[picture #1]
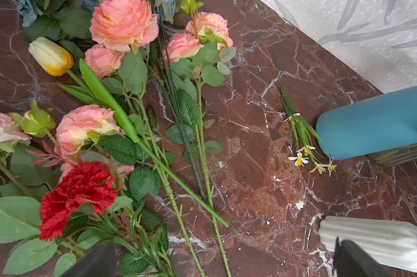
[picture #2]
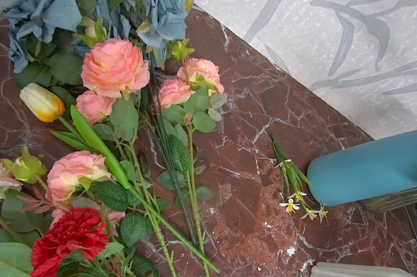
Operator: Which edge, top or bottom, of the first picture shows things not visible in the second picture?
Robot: bottom
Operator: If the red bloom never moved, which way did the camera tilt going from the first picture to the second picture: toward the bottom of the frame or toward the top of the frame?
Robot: toward the top of the frame
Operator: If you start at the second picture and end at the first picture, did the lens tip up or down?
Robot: down
